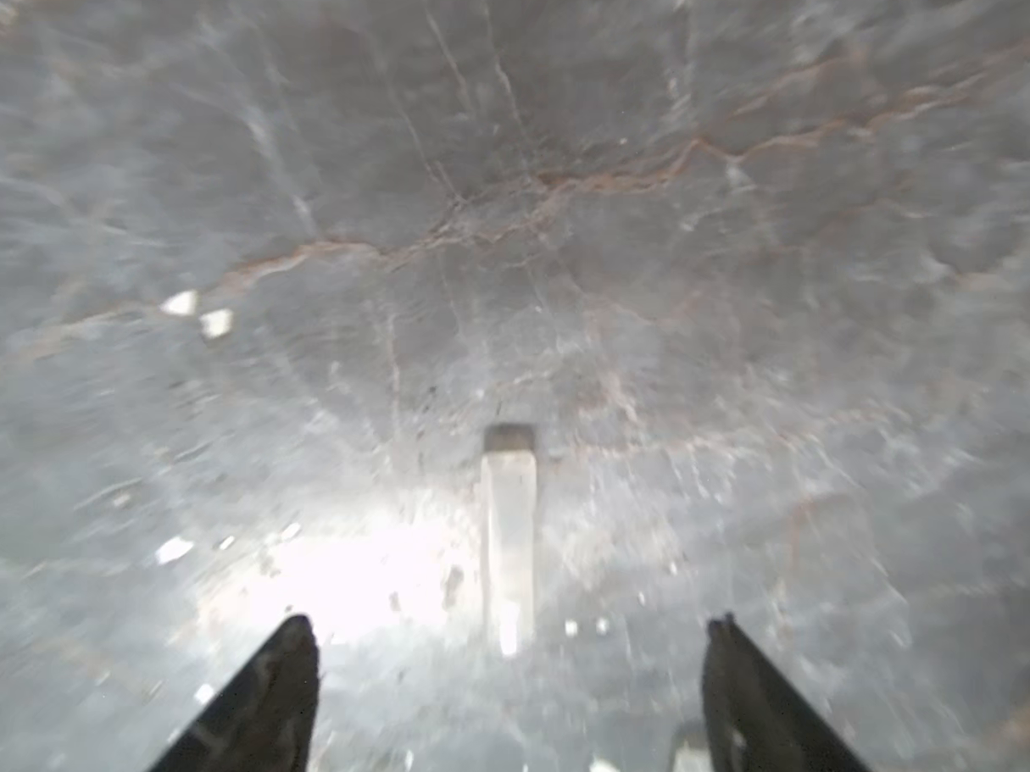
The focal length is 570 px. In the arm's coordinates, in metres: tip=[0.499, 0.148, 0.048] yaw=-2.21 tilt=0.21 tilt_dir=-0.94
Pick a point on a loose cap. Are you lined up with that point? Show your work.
Loose cap: at (508, 532)
Where the gripper would land: (512, 522)
Offset right in the picture: about -0.001 m
Offset up in the picture: about -0.003 m
Picture right, in the arm's axes = (cos(yaw), sin(yaw)) = (cos(-2.21), sin(-2.21)) = (-0.597, -0.803)
Picture up, in the arm's axes = (-sin(yaw), cos(yaw)) = (0.803, -0.597)
Move = offset right * picture right + offset up * picture up = -0.001 * (-0.597, -0.803) + (-0.003) * (0.803, -0.597) = (-0.002, 0.003) m
New position = tip + move = (0.499, 0.148) + (-0.002, 0.003) = (0.497, 0.151) m
Distance to move = sqrt((-0.002)^2 + 0.003^2) = 0.004 m
Lined up (within 0.02 m)? 0.004 < 0.02, so yes
